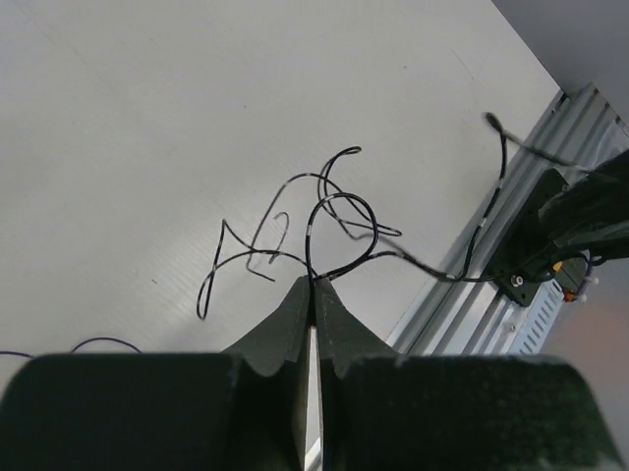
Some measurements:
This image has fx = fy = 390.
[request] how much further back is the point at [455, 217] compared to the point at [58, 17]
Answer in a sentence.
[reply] Along the optical axis, the point at [455, 217] is offset behind the point at [58, 17] by 11.7 centimetres.
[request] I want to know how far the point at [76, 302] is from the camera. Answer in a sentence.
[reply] The point at [76, 302] appears at a camera distance of 29.2 centimetres.
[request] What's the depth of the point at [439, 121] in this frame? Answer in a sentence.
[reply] In camera coordinates, the point at [439, 121] has a depth of 46.0 centimetres.
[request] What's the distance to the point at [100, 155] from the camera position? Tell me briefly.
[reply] The point at [100, 155] sits 31.6 centimetres from the camera.
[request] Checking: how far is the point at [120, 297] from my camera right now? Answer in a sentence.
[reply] The distance between the lens and the point at [120, 297] is 30.3 centimetres.
